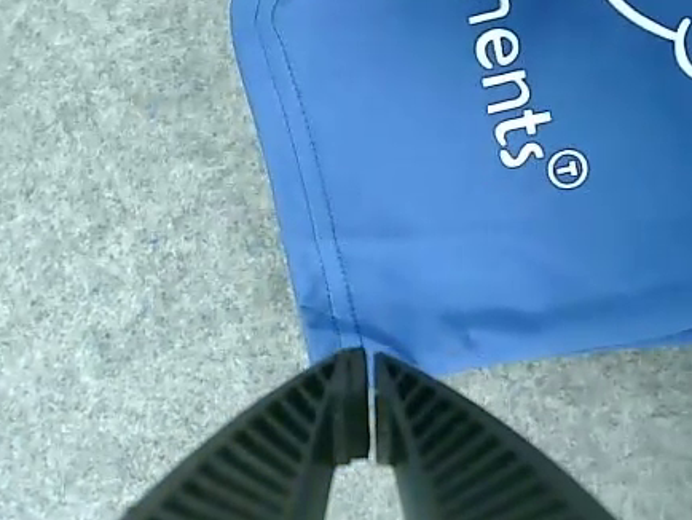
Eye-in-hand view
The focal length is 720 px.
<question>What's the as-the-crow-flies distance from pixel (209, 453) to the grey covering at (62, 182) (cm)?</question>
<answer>~16.0 centimetres</answer>
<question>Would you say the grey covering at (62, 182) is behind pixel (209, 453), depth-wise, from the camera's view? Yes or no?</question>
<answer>yes</answer>
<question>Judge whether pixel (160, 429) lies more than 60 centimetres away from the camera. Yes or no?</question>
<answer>no</answer>
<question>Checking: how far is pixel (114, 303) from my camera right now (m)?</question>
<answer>~0.247 metres</answer>
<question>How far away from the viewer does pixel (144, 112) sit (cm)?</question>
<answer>~22.5 centimetres</answer>
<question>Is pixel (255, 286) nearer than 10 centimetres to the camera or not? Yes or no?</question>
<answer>no</answer>
